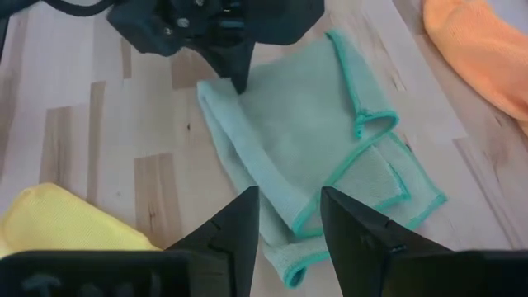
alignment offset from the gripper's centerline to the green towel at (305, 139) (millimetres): right by 30, down by 29
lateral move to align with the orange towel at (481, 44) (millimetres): right by 233
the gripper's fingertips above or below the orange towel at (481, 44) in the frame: below
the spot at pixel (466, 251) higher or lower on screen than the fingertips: lower
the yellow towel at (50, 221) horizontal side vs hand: left
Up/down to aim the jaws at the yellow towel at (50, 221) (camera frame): down
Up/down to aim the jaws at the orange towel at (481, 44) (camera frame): up
